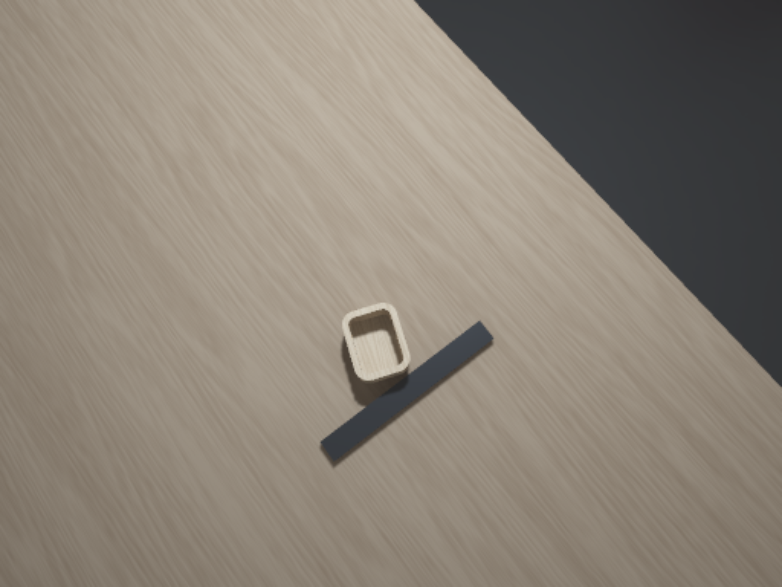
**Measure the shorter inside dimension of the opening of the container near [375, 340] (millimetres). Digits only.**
53

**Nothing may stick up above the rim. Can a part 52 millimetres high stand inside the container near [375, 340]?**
No

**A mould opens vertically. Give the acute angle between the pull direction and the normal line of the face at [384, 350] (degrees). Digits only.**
0

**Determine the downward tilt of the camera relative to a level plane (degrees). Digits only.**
76

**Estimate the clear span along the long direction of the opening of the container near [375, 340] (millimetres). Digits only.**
71

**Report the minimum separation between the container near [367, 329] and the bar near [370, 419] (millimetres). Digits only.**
6

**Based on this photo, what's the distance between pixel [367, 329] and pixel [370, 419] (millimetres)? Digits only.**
112

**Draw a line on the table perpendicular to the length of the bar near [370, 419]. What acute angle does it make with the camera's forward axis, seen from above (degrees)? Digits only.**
37

